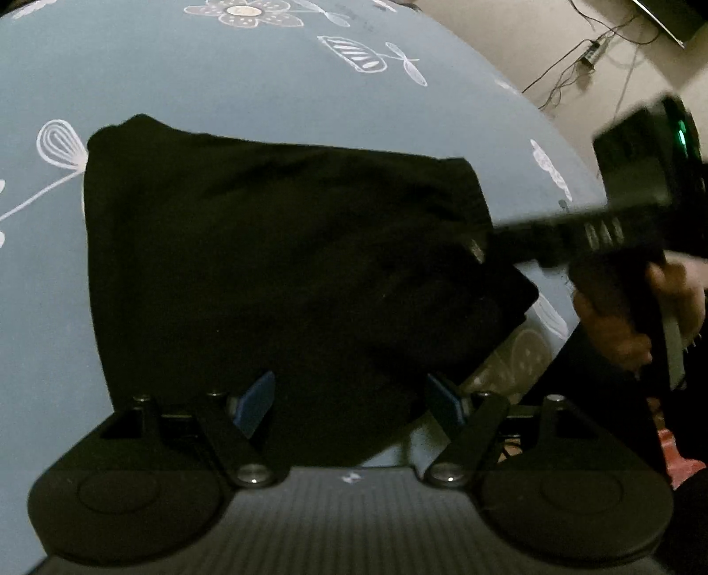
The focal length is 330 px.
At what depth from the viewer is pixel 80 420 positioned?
0.130 metres

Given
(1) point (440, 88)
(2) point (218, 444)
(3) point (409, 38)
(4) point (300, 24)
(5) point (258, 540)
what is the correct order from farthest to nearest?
(3) point (409, 38), (1) point (440, 88), (4) point (300, 24), (2) point (218, 444), (5) point (258, 540)

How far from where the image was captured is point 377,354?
0.669 feet

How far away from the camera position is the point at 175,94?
237 mm

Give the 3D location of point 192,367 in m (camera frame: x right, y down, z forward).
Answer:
(-0.082, 0.035, 0.155)

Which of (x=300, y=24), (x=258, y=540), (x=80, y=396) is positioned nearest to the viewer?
(x=258, y=540)

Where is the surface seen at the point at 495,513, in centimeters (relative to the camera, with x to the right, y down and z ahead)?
(2.8, 4.1, 5.0)

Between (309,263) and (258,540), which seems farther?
(309,263)

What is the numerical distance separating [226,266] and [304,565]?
0.558ft

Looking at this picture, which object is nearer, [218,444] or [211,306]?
[218,444]

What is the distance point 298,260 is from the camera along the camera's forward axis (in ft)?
0.672

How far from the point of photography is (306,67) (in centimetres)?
33.1

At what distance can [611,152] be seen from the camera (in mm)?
163

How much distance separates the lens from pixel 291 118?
280mm

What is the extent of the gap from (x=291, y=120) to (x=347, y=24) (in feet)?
1.198

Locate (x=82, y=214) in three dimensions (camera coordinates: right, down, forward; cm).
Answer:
(-18.3, -5.8, 16.6)

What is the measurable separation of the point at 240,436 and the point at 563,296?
425 mm

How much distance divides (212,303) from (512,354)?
0.254 metres

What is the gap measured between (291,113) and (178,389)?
0.872 ft

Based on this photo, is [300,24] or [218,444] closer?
[218,444]

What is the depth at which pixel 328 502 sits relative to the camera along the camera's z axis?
2.23 inches

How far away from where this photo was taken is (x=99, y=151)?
0.569 feet

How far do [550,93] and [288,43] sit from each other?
1258mm
